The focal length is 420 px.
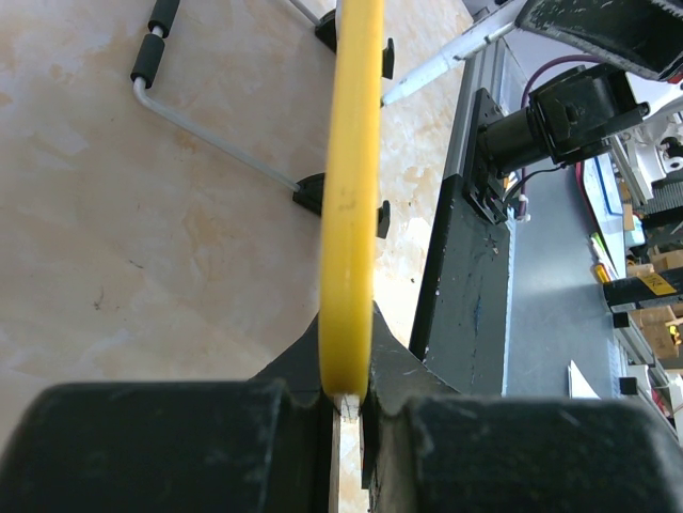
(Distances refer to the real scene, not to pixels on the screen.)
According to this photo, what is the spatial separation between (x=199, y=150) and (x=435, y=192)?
24.5cm

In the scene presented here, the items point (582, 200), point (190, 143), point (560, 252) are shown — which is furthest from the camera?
point (582, 200)

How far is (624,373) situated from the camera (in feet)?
2.40

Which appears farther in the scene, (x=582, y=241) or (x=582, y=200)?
(x=582, y=200)

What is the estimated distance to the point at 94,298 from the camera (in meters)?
0.17

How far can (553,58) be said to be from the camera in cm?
71.6

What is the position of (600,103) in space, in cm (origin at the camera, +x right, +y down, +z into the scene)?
(24.5, -14.9, 39.9)

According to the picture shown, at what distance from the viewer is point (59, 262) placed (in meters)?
0.16

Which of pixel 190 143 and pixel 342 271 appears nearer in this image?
pixel 342 271

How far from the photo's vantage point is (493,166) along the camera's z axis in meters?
0.48

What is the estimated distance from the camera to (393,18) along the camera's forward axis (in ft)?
1.39

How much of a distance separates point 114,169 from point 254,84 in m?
0.11

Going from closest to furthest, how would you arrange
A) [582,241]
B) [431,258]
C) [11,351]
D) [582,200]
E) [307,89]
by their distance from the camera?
[11,351], [307,89], [431,258], [582,241], [582,200]

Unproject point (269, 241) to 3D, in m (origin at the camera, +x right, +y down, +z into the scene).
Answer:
(-0.045, -0.009, 0.243)

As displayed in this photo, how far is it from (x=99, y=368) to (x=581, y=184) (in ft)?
2.75

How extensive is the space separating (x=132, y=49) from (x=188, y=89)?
0.03 meters

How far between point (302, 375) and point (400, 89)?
0.13 meters

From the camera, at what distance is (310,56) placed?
0.31 meters

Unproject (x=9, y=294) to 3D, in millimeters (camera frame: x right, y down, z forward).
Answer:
(-123, 14, 150)

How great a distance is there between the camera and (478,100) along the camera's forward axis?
1.716 ft

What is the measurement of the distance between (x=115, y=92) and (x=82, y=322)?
4.29 inches

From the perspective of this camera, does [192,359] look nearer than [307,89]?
Yes

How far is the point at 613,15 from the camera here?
0.16m
